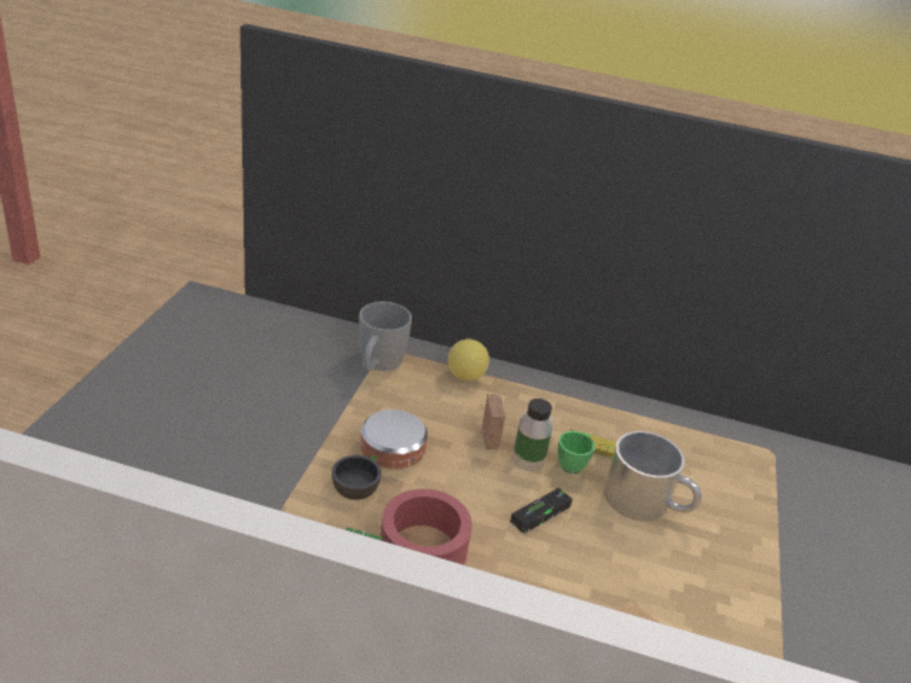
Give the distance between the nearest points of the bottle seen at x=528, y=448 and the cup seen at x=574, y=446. 1 cm
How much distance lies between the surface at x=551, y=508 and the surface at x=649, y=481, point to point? 12 cm
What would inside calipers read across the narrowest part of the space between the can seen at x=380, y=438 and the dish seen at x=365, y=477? 1 cm
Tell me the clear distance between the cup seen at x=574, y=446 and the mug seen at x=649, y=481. 3 cm
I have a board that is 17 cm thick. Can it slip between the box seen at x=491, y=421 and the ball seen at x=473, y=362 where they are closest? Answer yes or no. No
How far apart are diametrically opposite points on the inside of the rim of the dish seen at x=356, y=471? 5 cm
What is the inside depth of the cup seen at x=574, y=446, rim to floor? 4 cm
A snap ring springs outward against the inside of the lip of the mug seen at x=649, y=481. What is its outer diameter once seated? 8 cm
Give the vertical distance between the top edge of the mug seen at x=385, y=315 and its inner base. 7 cm
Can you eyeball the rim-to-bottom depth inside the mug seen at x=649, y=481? 7 cm
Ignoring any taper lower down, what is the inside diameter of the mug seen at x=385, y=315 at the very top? 7 cm
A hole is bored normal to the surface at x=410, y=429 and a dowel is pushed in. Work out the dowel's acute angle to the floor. 90 degrees
